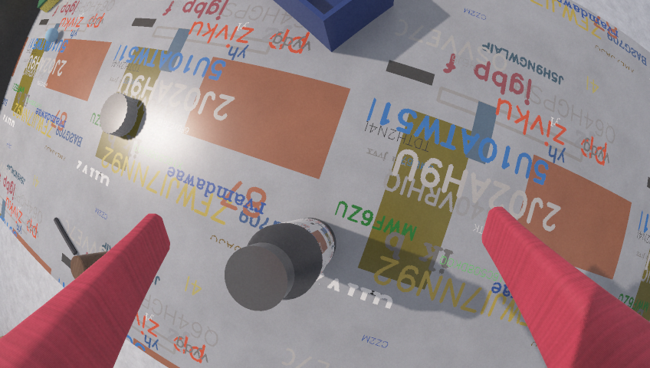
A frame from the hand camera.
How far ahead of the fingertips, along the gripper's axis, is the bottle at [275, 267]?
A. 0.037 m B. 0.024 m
B
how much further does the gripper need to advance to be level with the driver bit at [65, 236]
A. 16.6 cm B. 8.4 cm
A
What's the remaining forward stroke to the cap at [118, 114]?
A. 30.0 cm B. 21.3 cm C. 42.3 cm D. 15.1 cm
B
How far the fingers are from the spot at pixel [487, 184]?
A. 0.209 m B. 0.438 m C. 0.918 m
A
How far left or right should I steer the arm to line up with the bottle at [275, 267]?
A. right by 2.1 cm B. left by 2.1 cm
B
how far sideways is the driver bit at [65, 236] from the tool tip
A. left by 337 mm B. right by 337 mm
A
